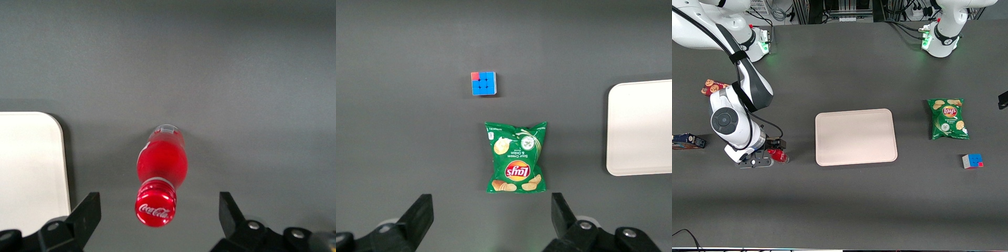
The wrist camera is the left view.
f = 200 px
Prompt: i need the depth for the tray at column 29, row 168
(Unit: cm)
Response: 30.4 centimeters

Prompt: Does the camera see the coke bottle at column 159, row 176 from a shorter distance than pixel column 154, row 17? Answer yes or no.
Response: yes

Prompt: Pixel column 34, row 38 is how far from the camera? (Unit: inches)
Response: 10.9 inches

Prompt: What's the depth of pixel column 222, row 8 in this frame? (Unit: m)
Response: 0.274 meters

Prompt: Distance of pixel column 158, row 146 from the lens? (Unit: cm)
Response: 19.9 centimeters

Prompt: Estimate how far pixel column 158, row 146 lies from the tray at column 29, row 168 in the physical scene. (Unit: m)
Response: 0.232 meters

